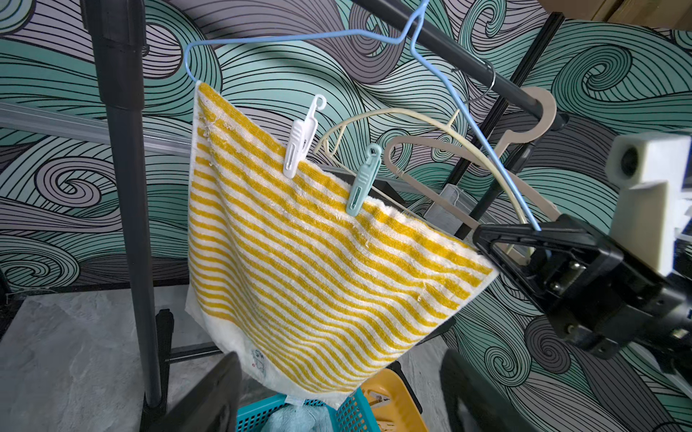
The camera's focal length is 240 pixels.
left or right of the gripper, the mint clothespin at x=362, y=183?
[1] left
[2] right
2
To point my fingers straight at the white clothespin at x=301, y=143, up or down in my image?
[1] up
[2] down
1
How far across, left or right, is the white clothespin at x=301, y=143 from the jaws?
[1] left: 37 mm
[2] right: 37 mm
1
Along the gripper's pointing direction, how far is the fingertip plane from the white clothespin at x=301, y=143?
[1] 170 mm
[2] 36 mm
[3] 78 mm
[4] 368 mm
1
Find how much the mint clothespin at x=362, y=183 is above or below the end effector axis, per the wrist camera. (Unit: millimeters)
Up: 16 mm.
